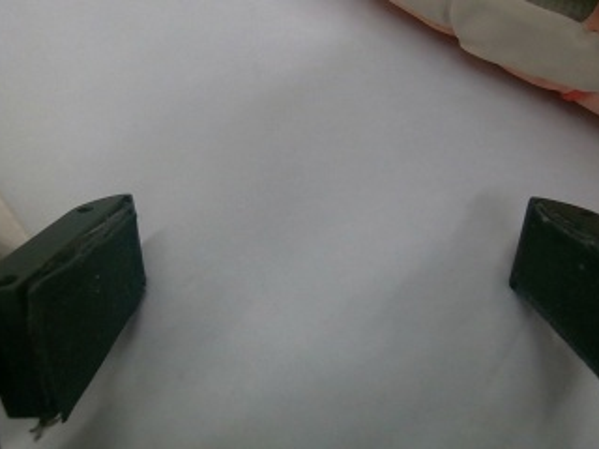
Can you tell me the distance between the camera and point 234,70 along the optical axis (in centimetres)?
12.7

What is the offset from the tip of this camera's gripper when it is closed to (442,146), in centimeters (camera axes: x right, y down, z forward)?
(3.1, -2.5, 0.6)

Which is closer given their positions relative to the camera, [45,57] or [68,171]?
[68,171]

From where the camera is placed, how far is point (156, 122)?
0.390 ft

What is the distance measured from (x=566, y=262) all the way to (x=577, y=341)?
1.4 cm

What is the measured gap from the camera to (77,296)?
6.6cm

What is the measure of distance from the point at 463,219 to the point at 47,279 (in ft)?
0.286

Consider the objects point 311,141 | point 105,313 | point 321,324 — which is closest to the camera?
point 105,313

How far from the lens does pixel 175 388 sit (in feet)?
0.283

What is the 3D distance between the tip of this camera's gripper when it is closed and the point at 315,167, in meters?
0.019

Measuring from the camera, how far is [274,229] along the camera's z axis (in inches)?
4.19

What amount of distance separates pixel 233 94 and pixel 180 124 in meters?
0.018

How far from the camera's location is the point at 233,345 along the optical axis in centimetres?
9.4

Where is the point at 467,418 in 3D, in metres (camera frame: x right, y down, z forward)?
(0.036, 0.041, 0.086)

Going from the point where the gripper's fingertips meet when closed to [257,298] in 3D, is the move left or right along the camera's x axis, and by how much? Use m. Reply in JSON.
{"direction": "left", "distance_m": 0.021}

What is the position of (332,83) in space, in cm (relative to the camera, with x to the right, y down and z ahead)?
(1.0, -4.4, 12.6)

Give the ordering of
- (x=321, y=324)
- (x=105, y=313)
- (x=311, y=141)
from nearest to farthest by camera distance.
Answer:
1. (x=105, y=313)
2. (x=321, y=324)
3. (x=311, y=141)

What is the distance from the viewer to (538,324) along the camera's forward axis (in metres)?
0.089

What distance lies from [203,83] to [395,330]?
9.1cm

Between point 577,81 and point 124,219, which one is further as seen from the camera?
point 577,81

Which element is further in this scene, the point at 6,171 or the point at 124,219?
the point at 6,171

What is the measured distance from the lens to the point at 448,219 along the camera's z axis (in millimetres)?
104

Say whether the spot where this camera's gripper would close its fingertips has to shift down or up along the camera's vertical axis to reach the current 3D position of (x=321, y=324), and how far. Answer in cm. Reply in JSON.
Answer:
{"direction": "down", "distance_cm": 2.2}

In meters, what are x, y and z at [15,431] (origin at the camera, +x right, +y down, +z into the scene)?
(-0.055, 0.040, 0.079)

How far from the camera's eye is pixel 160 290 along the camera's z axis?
0.090 meters

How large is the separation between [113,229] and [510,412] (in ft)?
0.286

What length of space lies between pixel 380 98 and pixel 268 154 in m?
0.040
